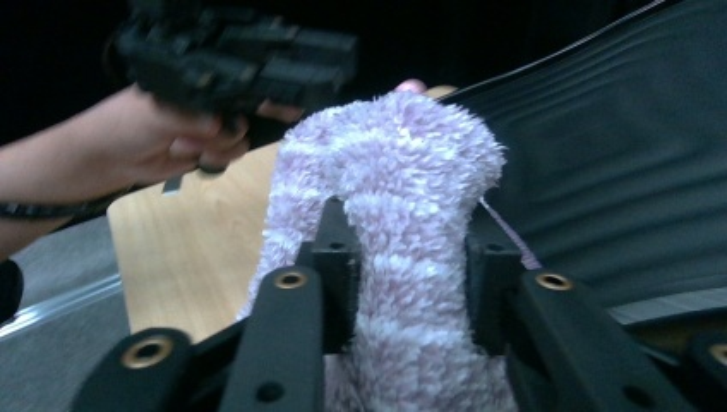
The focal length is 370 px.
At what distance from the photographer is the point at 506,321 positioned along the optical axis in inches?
2.92

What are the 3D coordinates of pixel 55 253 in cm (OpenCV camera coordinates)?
(-113.4, 17.7, 136.5)

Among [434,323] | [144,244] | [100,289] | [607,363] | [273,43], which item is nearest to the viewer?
[607,363]

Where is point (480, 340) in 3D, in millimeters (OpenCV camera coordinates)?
(25, 28, 78)

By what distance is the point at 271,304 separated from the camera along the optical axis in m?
0.065

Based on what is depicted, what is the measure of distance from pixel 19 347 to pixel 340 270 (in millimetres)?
1454

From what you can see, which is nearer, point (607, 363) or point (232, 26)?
point (607, 363)

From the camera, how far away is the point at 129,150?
0.247 meters

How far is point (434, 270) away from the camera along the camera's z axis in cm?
8.0

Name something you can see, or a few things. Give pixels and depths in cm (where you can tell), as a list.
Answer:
- cloth (386, 155): 9.5 cm
- tray (618, 172)

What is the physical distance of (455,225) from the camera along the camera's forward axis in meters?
0.085

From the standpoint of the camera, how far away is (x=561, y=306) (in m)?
0.063

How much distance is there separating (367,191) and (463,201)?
23mm

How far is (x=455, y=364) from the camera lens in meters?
0.074

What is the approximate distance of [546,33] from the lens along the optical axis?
1344mm

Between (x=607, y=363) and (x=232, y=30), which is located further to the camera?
(x=232, y=30)

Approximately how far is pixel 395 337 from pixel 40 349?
1.408m

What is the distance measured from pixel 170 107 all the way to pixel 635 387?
24.9 cm
